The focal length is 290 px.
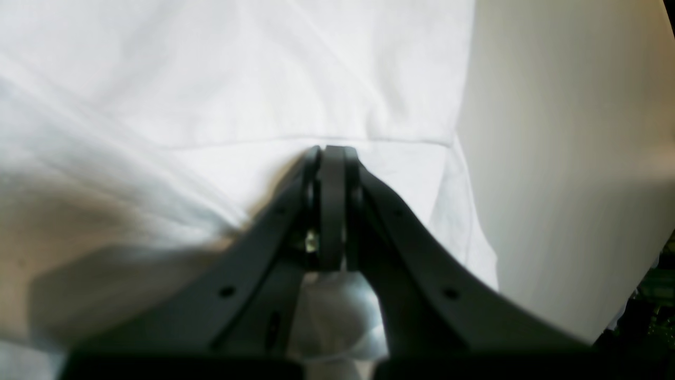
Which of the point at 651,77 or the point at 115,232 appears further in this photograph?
the point at 651,77

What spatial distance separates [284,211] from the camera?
0.085 metres

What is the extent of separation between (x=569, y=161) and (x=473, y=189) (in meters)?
0.163

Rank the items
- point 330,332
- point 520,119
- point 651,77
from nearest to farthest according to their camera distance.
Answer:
point 330,332
point 520,119
point 651,77

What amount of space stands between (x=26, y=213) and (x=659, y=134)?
2.540 feet

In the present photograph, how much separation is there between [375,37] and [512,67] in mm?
145

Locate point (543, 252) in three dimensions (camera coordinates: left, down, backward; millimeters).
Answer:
(-176, 53, -247)

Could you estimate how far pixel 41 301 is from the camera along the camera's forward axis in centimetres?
8.3

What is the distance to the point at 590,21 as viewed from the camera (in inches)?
13.05

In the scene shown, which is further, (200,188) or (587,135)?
(587,135)

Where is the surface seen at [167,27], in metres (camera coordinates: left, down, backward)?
(0.061, -0.059, -0.103)

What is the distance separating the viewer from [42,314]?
0.083 meters

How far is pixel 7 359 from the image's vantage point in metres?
0.078

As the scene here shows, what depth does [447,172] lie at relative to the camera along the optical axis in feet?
0.540

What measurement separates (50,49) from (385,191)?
11.1 centimetres

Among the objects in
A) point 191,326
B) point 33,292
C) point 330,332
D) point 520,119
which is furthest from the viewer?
point 520,119

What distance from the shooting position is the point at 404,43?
15.9cm

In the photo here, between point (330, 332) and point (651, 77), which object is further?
point (651, 77)

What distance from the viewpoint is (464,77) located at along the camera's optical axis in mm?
186

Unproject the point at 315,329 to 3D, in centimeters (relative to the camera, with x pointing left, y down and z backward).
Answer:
(0.9, 5.5, -11.5)

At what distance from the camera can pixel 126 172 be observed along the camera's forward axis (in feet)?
0.300

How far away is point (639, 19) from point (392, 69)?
1.921 ft

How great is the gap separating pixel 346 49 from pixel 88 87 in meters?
0.105
